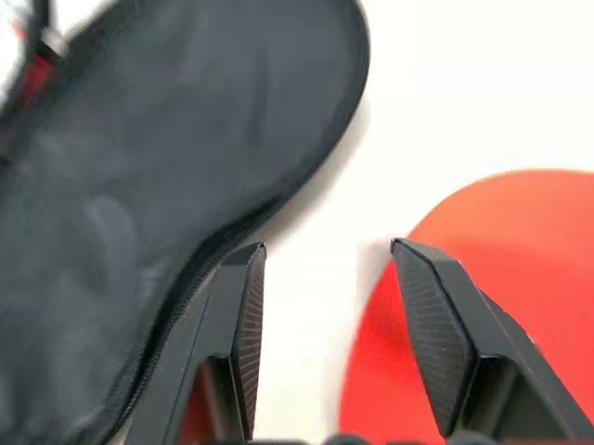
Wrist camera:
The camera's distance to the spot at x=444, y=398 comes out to 7 centimeters.
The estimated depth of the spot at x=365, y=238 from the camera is 12 centimeters.
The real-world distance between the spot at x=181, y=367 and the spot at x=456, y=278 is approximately 5 centimeters.
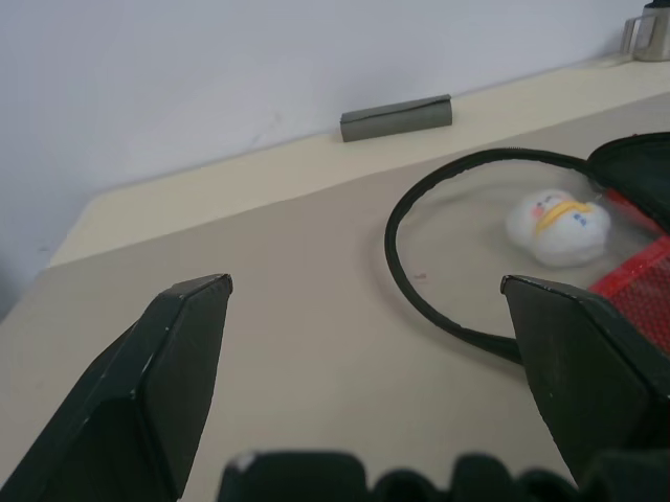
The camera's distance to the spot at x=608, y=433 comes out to 7 centimeters.
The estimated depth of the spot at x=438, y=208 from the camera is 35 centimeters.
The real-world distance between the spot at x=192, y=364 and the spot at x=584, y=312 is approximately 7 centimeters.
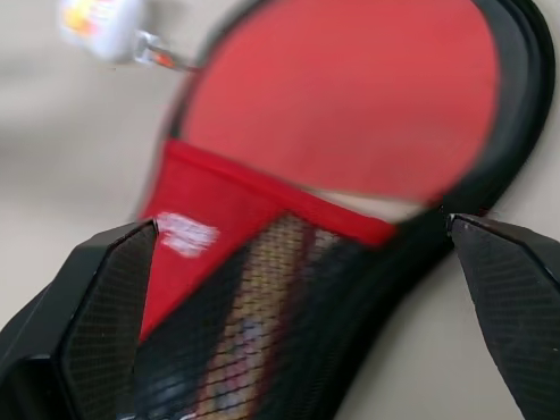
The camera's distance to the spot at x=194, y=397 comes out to 15 centimeters.
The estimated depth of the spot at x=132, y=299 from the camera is 8 centimeters.
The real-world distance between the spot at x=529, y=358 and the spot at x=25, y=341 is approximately 8 centimeters.
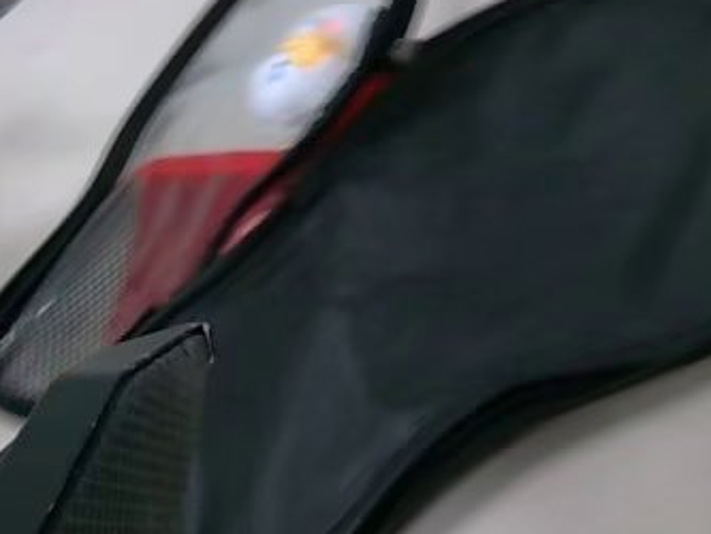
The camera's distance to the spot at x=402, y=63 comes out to 31 centimeters.
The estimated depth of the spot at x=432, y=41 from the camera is 31 centimeters.
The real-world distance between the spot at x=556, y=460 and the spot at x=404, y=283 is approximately 7 centimeters.
